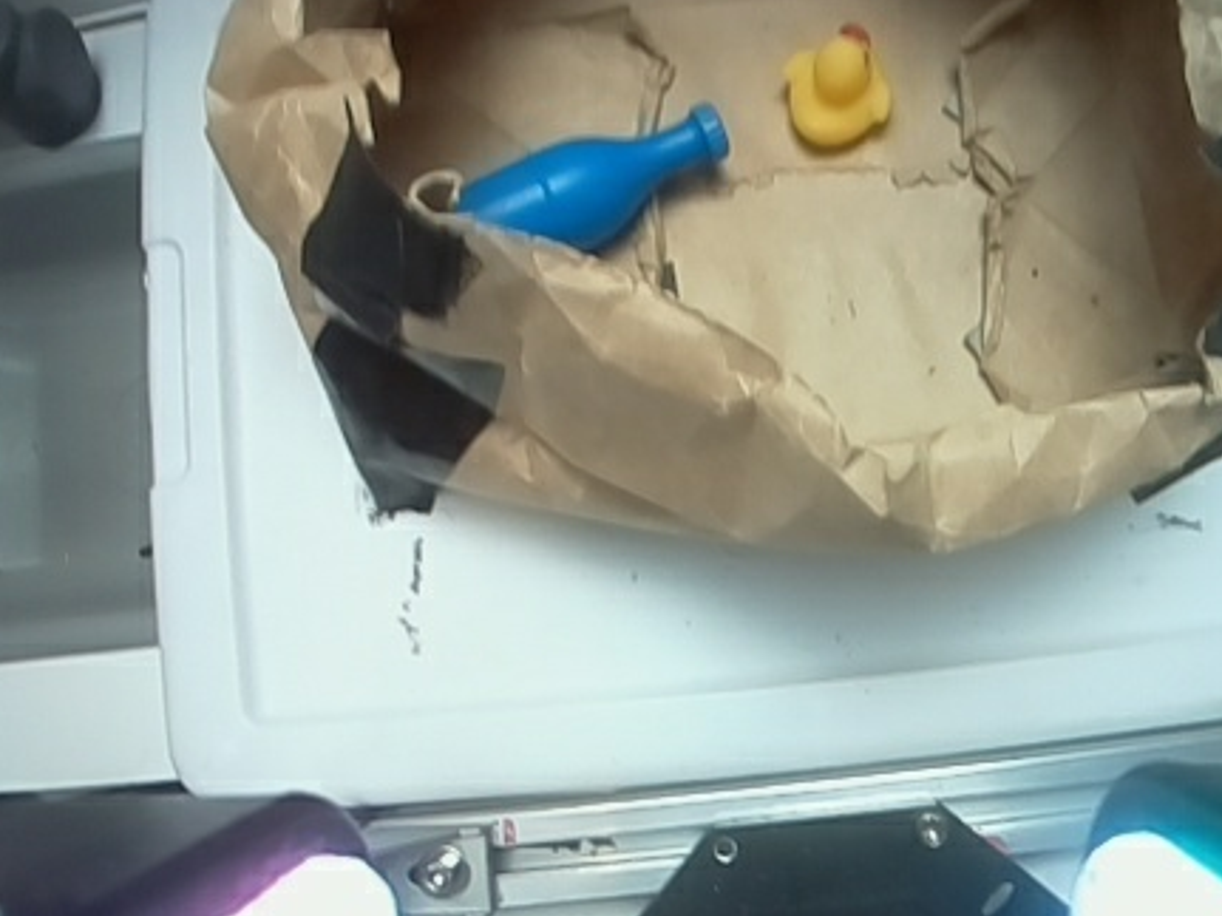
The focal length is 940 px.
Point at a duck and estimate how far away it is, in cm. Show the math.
Location: (837, 80)
Edges: (816, 50), (860, 138)
Size in pixels = √((860 - 816)² + (138 - 50)²) = 98 px
Actual size ≈ 3.0 cm
Depth = focal length × actual size / size in pixels = 940 × 3.0 / 98 = 28.8 cm
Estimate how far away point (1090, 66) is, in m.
0.300
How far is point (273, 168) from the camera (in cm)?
20.1
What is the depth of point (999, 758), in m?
0.287
